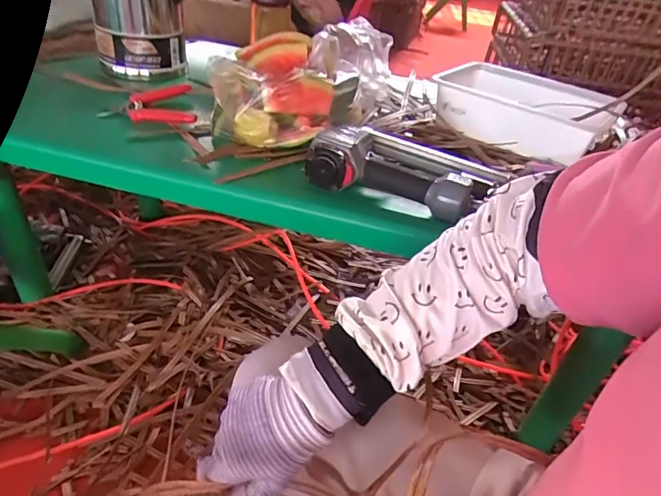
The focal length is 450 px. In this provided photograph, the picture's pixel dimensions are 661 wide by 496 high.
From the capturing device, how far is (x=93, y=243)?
1.19 meters

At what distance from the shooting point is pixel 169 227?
1.25 meters

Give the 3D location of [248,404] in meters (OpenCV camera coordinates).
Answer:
(-0.062, 0.119, 0.344)

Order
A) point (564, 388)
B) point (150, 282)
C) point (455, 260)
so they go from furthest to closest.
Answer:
1. point (150, 282)
2. point (564, 388)
3. point (455, 260)

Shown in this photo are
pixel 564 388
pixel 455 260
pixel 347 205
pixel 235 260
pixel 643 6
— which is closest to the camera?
pixel 455 260

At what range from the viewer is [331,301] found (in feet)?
3.65

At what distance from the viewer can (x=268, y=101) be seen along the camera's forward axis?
586 millimetres

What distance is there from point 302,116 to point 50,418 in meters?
0.70

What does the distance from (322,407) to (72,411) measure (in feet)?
2.33

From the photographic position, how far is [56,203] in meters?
1.32

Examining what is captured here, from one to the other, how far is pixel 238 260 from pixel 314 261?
202 millimetres

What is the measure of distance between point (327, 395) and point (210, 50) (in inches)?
35.28

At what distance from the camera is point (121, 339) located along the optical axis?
3.064ft

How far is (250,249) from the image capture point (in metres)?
1.24

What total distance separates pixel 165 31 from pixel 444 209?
62.0cm

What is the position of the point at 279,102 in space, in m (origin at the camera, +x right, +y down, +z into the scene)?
(-0.065, -0.188, 0.585)

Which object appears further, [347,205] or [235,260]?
[235,260]

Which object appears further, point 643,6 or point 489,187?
point 643,6

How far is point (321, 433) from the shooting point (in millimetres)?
334

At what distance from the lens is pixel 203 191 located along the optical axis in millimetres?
564

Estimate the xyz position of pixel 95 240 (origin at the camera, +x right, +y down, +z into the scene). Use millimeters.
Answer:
(-628, -21, 1212)

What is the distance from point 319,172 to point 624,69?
5.345ft
